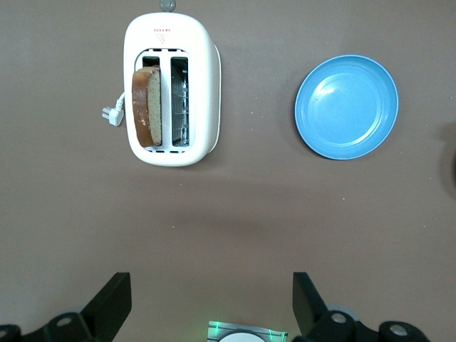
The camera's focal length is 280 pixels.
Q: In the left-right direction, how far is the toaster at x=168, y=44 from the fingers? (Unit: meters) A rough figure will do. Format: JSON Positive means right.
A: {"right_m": -0.08}
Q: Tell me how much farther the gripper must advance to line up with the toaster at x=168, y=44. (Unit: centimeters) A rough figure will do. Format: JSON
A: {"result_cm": 24}
